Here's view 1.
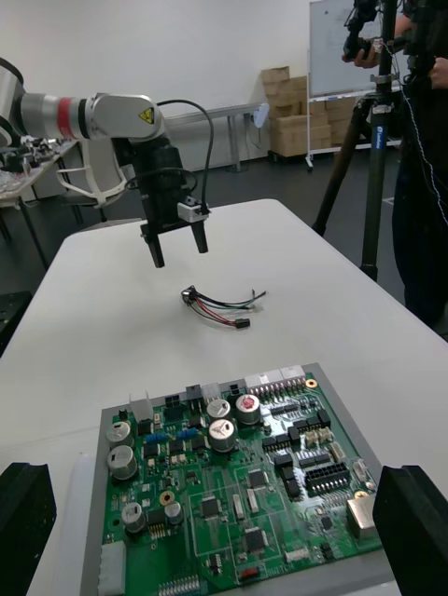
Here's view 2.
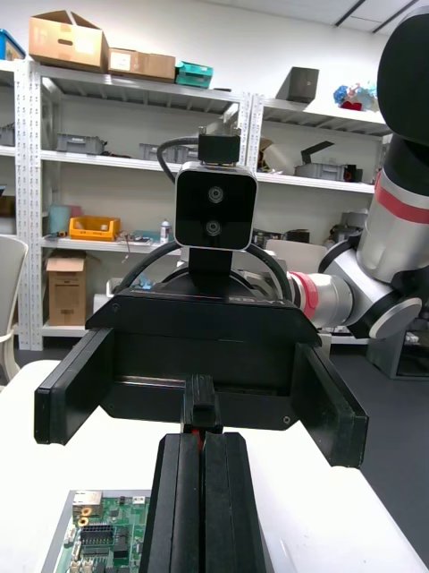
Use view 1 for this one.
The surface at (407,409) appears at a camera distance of 441 mm.
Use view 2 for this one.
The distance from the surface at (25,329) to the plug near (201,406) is 2898 mm.
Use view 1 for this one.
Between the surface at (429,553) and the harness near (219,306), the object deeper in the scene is the harness near (219,306).
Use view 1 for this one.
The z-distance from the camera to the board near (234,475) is 246 mm.
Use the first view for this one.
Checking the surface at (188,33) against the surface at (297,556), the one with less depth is the surface at (297,556).
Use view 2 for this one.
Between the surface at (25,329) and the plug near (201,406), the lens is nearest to the plug near (201,406).
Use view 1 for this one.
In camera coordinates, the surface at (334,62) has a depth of 4033 mm.
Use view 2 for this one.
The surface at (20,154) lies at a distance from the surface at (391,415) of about 2963 mm.
